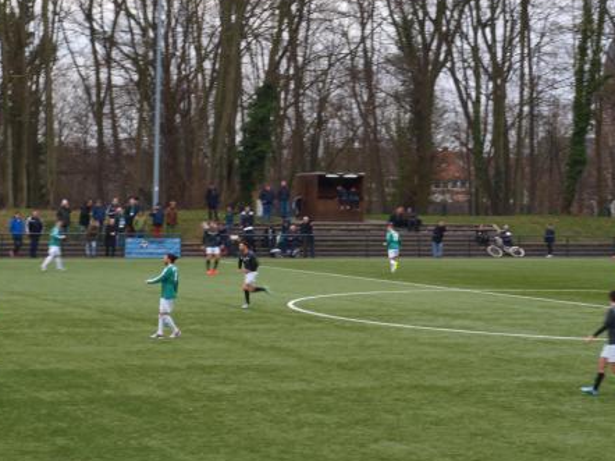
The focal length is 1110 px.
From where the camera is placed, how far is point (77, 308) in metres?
25.4

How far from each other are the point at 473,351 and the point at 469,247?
37.7 m

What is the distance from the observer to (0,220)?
177 feet

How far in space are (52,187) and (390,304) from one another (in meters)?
40.6

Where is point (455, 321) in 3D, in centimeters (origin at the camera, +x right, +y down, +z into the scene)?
(321, 196, 2407)

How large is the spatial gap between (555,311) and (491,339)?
603 centimetres

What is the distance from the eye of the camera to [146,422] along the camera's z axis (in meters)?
13.0

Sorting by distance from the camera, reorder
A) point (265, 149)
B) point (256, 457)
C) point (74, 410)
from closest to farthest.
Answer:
point (256, 457)
point (74, 410)
point (265, 149)

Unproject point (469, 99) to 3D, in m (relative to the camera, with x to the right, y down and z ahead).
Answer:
(10.40, -8.39, 71.20)

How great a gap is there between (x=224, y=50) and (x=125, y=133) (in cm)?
2005

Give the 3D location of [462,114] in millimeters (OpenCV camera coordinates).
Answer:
(11092, -8258, 79372)

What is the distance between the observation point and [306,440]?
12146mm

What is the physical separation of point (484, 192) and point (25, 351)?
5683 centimetres

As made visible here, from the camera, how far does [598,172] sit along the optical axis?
241 ft

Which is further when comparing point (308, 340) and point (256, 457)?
point (308, 340)

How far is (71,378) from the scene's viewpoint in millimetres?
15920

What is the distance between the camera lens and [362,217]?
2309 inches

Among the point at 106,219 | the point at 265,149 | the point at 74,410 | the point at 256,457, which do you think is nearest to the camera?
the point at 256,457

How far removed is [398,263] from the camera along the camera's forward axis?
153 ft

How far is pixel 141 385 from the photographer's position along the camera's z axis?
15.5m

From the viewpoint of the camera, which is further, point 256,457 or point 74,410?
point 74,410

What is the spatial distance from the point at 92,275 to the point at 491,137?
44288mm

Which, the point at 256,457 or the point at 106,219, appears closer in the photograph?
the point at 256,457
